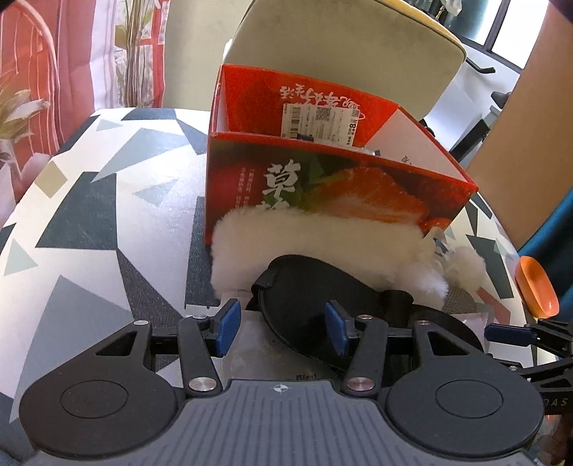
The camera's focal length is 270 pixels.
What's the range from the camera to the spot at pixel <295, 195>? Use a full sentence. Along the camera's viewing axis, the spot at pixel <295, 195> is 9.3 in out.
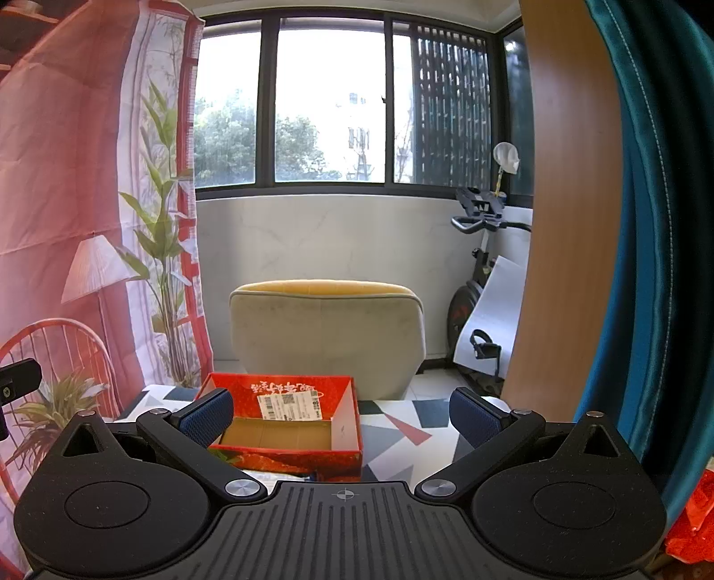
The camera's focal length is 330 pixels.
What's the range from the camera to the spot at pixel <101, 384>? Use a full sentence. Along the camera's viewing axis, the spot at pixel <101, 384> is 25.0 in out.
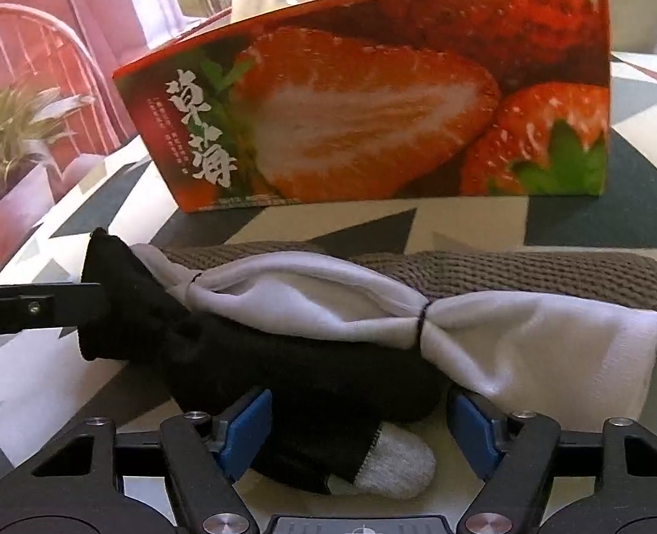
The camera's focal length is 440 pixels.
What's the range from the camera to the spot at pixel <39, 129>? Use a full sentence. Along the camera's viewing axis, the spot at pixel <39, 129> is 19.1 in out.
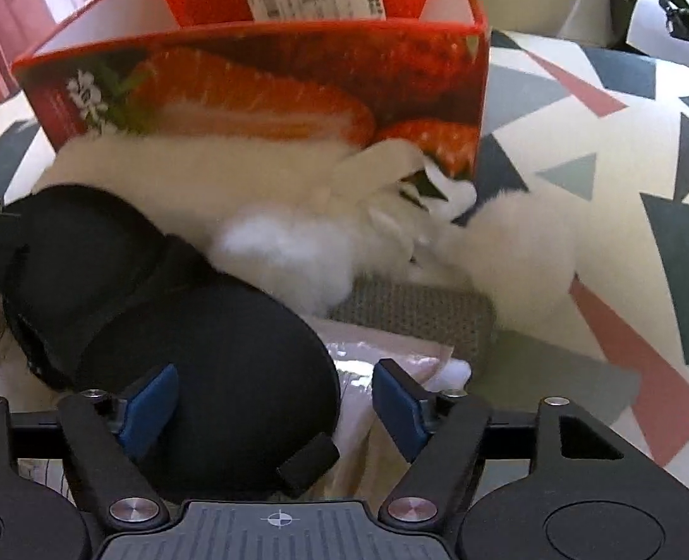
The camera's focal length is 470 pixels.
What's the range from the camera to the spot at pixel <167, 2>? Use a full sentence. Along the camera's viewing axis, the spot at pixel <167, 2> is 16.1 in out.
